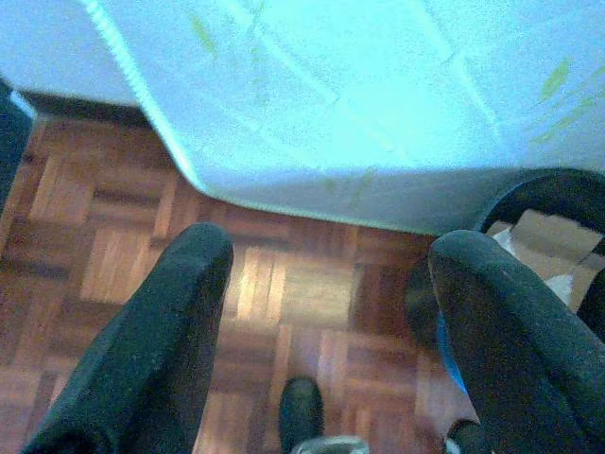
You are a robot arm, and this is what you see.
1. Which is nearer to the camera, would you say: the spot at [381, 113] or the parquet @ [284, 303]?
The spot at [381, 113].
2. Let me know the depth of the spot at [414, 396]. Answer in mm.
Around 668 mm.
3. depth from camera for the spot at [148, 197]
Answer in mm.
Maybe 721 mm.
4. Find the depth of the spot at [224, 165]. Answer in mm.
About 535 mm from the camera.
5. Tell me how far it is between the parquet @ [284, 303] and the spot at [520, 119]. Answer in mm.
Roughly 478 mm in a straight line.
